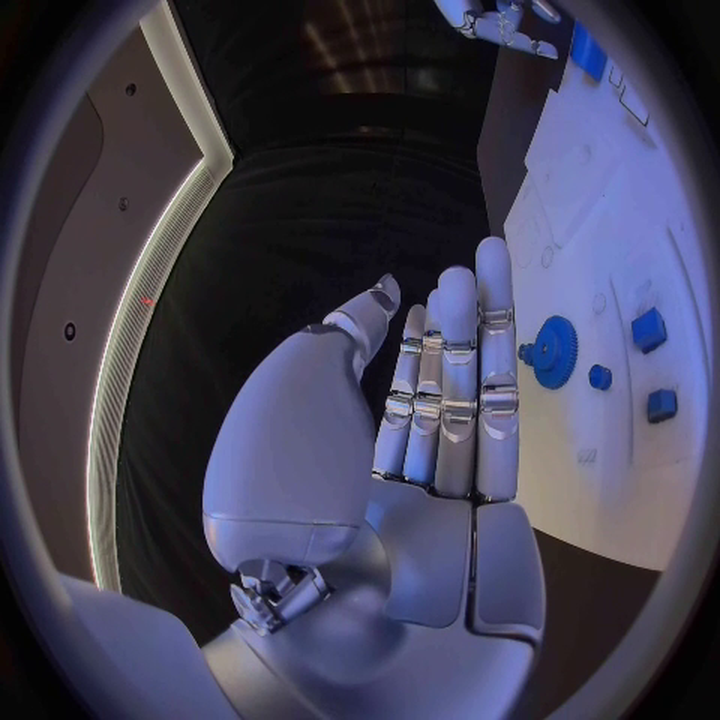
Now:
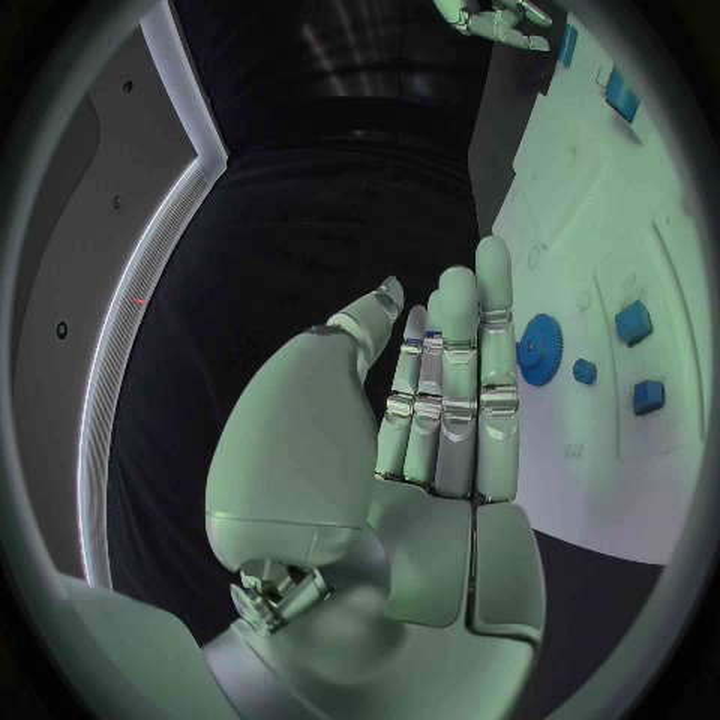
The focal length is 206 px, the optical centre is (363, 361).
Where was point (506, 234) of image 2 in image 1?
[518, 232]
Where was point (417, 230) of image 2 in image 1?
[425, 227]
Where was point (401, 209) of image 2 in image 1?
[408, 205]
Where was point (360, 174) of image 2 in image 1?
[367, 171]
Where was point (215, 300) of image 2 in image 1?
[222, 299]
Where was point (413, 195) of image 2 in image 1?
[420, 192]
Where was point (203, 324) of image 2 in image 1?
[210, 323]
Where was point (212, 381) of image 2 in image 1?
[219, 380]
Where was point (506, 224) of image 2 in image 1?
[518, 221]
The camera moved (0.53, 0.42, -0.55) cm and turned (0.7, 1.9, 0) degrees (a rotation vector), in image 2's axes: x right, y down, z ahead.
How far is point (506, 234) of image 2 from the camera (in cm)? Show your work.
In image 1: (518, 232)
Lens distortion: too large to triangulate
Depth ≈ 26.0 cm
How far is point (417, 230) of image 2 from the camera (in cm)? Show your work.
In image 1: (425, 227)
Lens distortion: too large to triangulate
Depth ≈ 78.6 cm
